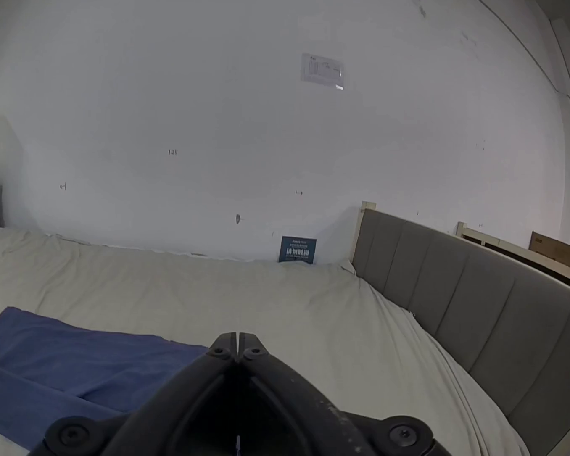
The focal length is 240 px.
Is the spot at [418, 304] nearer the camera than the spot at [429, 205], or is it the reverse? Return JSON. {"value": "spot at [418, 304]"}
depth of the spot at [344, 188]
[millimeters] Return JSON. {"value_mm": 1168}
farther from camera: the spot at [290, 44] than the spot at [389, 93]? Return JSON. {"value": false}
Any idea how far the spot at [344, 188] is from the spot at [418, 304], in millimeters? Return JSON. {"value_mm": 684}
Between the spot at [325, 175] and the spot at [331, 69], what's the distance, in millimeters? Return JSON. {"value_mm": 552}
